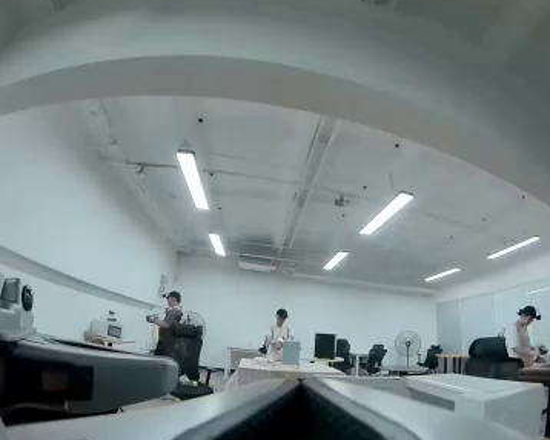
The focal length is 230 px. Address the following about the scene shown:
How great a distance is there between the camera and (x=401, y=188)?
3059 mm

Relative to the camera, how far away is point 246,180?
11.377 feet

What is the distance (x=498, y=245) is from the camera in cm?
332.6

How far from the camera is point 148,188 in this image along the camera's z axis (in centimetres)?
373.0

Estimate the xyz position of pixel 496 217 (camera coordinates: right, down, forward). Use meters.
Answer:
(3.616, -0.211, 2.891)

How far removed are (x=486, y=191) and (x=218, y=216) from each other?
4427 mm

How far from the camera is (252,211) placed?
414.3 centimetres

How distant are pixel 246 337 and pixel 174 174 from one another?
140.65 inches

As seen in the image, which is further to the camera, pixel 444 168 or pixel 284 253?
pixel 284 253

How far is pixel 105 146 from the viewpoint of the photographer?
2884mm

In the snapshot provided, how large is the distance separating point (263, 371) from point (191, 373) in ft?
3.450

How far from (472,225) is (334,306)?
333.3 cm

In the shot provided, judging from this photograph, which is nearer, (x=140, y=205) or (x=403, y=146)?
(x=403, y=146)

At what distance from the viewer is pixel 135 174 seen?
336.1 centimetres

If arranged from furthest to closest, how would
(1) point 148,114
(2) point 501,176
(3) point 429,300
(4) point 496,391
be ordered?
(3) point 429,300 > (1) point 148,114 > (2) point 501,176 > (4) point 496,391

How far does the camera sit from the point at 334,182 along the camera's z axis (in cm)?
328.8

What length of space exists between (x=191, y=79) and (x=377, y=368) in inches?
217.55

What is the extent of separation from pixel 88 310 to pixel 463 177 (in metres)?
5.640

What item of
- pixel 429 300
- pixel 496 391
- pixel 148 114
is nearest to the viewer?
pixel 496 391

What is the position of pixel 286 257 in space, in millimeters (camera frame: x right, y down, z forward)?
(258, 850, 5246)

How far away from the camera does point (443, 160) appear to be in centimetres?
249.3

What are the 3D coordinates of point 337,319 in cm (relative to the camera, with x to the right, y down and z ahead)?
(140.0, 222.4, 479.6)

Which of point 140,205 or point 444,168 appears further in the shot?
point 140,205
